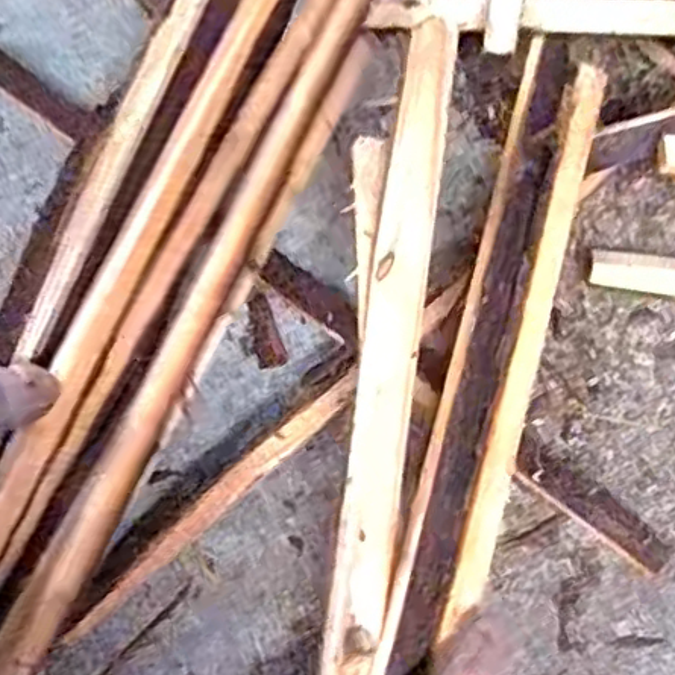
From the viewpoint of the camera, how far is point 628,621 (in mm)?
423

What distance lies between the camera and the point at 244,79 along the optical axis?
45.8 cm

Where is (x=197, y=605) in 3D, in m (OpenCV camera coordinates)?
(-0.072, 0.138, 0.431)

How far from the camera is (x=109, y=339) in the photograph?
422mm

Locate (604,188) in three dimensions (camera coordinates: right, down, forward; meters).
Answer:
(0.158, -0.087, 0.510)

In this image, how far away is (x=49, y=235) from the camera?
41.7 cm

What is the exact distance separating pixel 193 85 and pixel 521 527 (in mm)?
283

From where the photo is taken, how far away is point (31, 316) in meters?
0.41

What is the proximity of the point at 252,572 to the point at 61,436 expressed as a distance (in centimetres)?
11.9

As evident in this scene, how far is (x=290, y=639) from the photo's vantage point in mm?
425

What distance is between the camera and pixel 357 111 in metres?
0.54

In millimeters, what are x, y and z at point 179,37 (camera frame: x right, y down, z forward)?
(-78, -148, 447)

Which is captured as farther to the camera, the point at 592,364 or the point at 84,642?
the point at 592,364

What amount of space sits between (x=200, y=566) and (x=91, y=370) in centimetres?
11.5

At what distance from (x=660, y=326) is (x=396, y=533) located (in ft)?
0.69

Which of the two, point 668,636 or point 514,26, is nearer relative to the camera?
point 668,636

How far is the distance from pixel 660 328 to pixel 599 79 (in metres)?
0.14

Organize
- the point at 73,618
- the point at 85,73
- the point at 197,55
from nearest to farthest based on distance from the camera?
the point at 73,618 → the point at 197,55 → the point at 85,73

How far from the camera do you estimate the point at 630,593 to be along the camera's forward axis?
1.401ft

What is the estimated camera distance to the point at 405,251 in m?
0.40

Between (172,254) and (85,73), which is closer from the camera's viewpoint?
(172,254)

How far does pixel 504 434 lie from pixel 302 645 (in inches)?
5.87

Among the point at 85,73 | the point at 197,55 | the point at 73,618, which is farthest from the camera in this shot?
the point at 85,73
